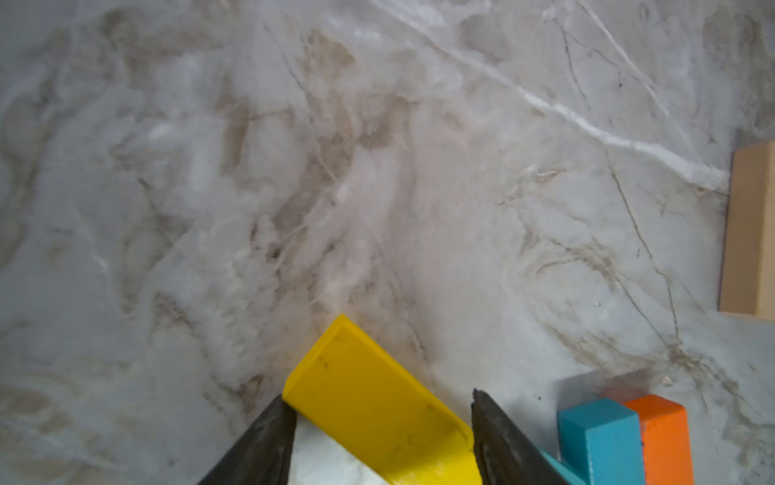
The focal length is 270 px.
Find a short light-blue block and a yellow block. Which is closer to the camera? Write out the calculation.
Short light-blue block: pixel (601, 448), depth ≈ 11.5 cm
Yellow block: pixel (348, 386), depth ≈ 8.9 cm
Compare the depths: 8.9 < 11.5
Closer to the camera: yellow block
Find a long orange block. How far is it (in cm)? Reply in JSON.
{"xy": [663, 415], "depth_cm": 12.5}
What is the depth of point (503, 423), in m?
0.077
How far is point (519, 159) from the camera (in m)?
0.125
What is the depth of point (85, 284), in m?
0.084
